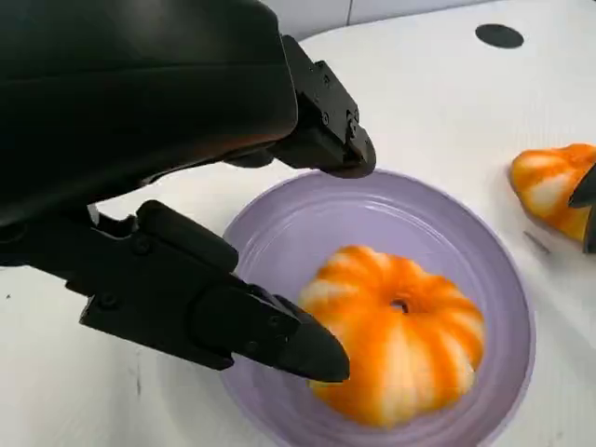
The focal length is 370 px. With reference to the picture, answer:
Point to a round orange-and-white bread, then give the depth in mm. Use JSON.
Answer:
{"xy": [400, 336], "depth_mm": 178}

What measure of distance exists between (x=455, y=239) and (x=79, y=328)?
261mm

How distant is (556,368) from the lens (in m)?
0.23

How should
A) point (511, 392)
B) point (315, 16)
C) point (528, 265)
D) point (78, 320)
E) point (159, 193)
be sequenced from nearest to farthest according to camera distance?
1. point (511, 392)
2. point (78, 320)
3. point (528, 265)
4. point (159, 193)
5. point (315, 16)

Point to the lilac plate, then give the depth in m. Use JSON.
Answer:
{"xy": [307, 224], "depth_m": 0.272}

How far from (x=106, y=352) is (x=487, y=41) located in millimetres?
501

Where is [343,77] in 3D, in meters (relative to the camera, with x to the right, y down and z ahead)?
(0.042, -0.156, 0.386)

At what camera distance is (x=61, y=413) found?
0.675 feet

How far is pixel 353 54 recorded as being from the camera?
1.350 ft

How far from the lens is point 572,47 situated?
432mm

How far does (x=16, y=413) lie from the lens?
20.5 centimetres

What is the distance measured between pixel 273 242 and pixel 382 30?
330 mm

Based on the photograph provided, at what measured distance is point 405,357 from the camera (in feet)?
0.56

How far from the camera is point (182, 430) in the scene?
0.20m

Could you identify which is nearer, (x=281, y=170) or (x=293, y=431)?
(x=293, y=431)

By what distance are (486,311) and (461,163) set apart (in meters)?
0.14

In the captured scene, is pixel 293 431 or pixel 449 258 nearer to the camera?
pixel 293 431

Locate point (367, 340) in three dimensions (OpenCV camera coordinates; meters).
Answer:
(0.031, 0.056, 0.176)

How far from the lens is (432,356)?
175 millimetres
